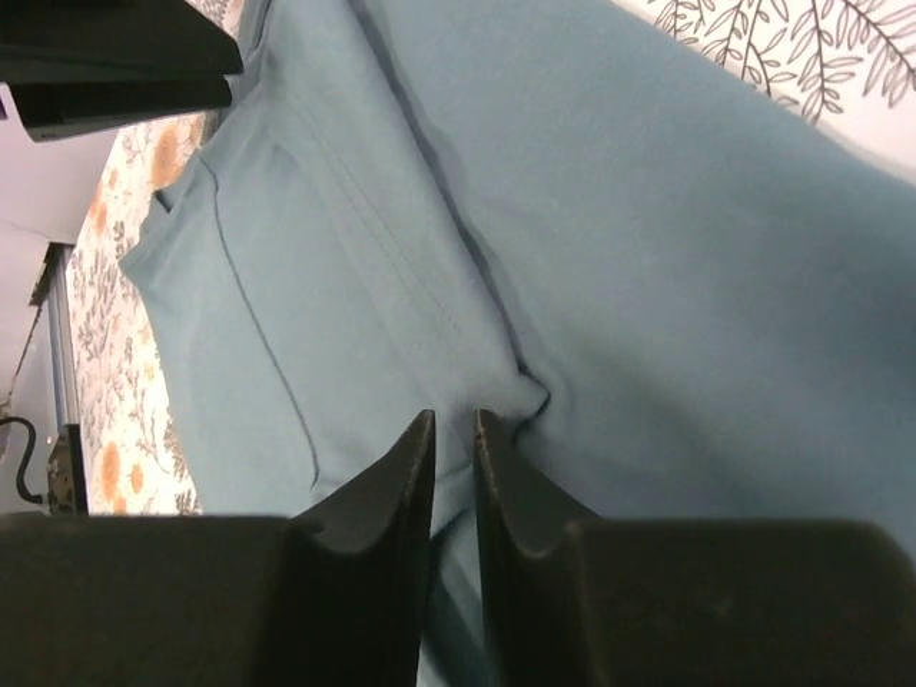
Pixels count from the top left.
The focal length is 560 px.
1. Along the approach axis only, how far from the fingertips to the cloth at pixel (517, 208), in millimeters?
about 53 millimeters
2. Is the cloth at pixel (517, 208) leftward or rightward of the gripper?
right
